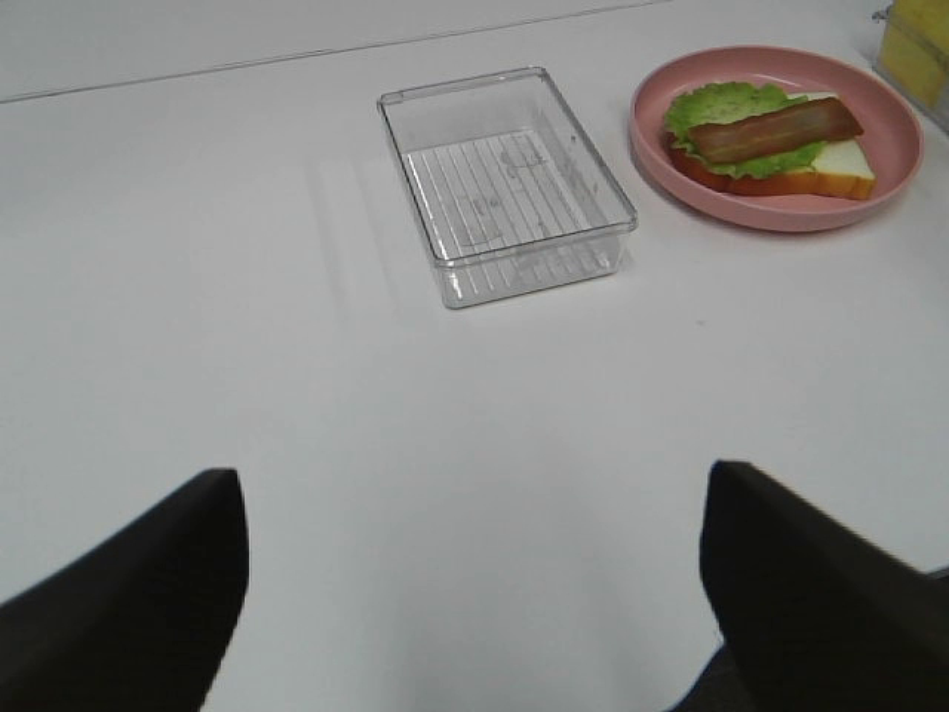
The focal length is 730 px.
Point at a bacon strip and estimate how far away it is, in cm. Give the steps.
Location: (822, 119)
Opposite edges: (695, 148), (852, 114)
Size in pixels = √((852 − 695)² + (148 − 114)²) = 161 px
Real size ≈ 12.1 cm
Distance = focal length × real size / size in pixels = 730 × 12.1 / 161 = 54.9 cm
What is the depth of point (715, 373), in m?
0.44
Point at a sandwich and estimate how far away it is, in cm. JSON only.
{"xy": [746, 140], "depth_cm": 53.0}
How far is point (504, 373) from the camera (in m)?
0.44
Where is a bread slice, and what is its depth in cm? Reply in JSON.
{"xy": [838, 174], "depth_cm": 51.7}
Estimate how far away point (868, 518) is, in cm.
37.7
